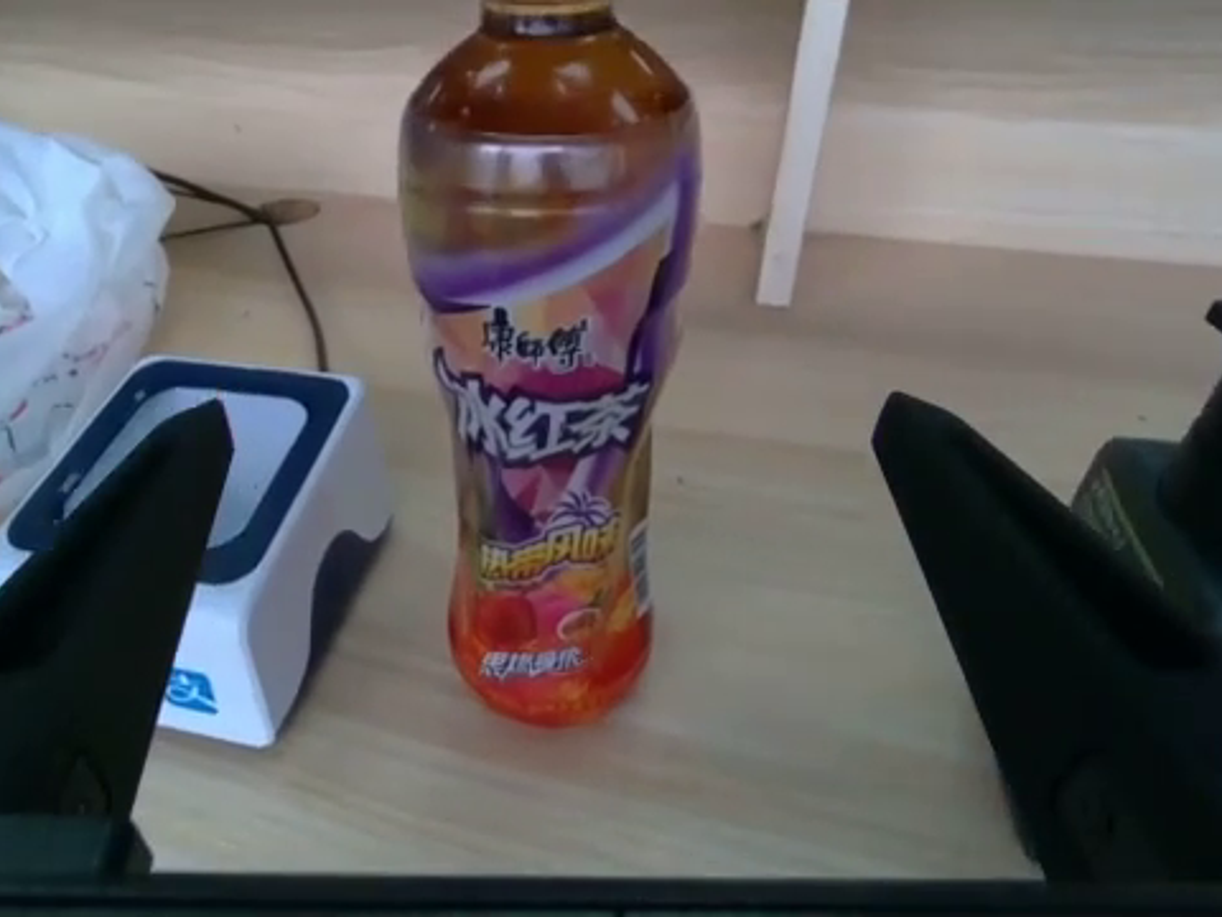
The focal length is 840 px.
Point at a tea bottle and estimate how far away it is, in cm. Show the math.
Location: (548, 380)
Edge pixels: (431, 364), (670, 364)
Size in the image = 670 - 431 = 239 px
Physical size ≈ 5.2 cm
Depth = focal length · physical size / size in the image = 840 · 5.2 / 239 = 18.3 cm
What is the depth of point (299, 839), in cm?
23.5
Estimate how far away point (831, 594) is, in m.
0.29
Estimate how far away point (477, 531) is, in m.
0.21
